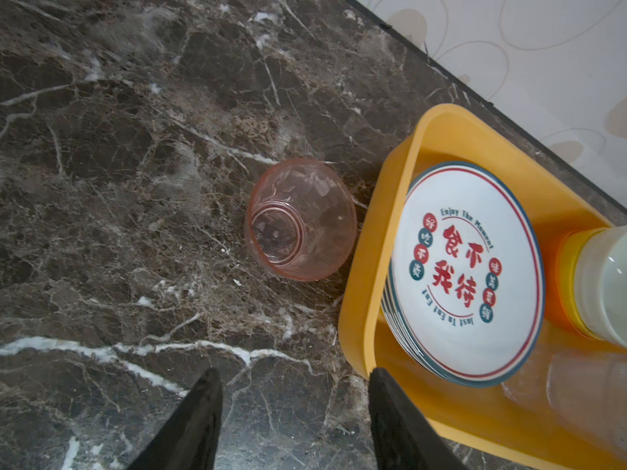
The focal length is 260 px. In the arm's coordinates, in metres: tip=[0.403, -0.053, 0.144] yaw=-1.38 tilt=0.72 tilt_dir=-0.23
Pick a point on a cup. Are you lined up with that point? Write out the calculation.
Cup: at (299, 224)
Where the gripper would land if lowered straight down: (238, 331)
Error right in the picture ≈ 0.055 m
Error up in the picture ≈ 0.088 m
Picture right, in the arm's axes = (cos(yaw), sin(yaw)) = (cos(-1.38), sin(-1.38)) = (0.190, -0.982)
Picture up, in the arm's axes = (-sin(yaw), cos(yaw)) = (0.982, 0.190)
Move = error right × picture right + error up × picture up = 0.055 × (0.190, -0.982) + 0.088 × (0.982, 0.190) = (0.097, -0.037) m
Target = tip + move = (0.403, -0.053) + (0.097, -0.037) = (0.500, -0.090) m
Distance to move = √(0.097² + (-0.037)²) = 0.104 m
Lined up (within 0.02 m)? 0.104 ≥ 0.02, so no
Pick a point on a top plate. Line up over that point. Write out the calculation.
Top plate: at (466, 270)
Where the gripper would land if lowered straight down: (238, 331)
Error right in the picture ≈ 0.228 m
Error up in the picture ≈ 0.048 m
Picture right, in the arm's axes = (cos(yaw), sin(yaw)) = (cos(-1.38), sin(-1.38)) = (0.190, -0.982)
Picture up, in the arm's axes = (-sin(yaw), cos(yaw)) = (0.982, 0.190)
Move = error right × picture right + error up × picture up = 0.228 × (0.190, -0.982) + 0.048 × (0.982, 0.190) = (0.090, -0.215) m
Target = tip + move = (0.403, -0.053) + (0.090, -0.215) = (0.493, -0.268) m
Distance to move = √(0.090² + (-0.215)²) = 0.233 m
Already lined up (within 0.02 m)? 0.233 ≥ 0.02, so no
